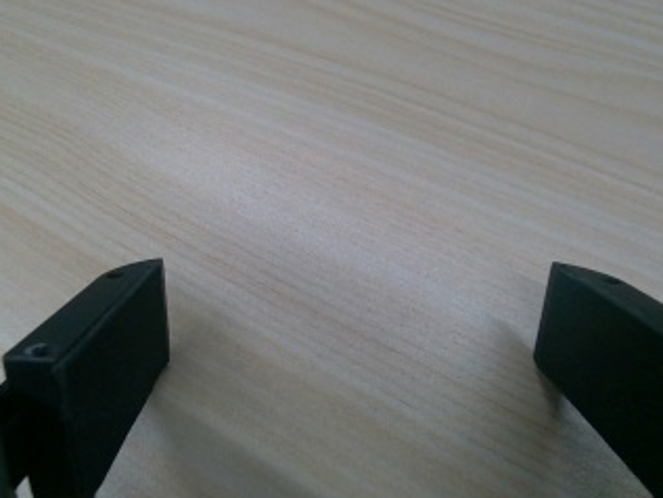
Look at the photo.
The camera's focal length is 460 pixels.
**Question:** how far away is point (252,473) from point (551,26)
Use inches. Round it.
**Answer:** about 7 in

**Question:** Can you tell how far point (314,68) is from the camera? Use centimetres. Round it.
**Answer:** about 15 cm

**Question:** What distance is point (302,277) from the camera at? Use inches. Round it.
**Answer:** about 4 in

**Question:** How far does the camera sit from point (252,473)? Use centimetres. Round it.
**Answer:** about 9 cm

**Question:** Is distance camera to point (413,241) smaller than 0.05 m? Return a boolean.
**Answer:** false

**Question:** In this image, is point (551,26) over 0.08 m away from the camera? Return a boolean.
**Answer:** true

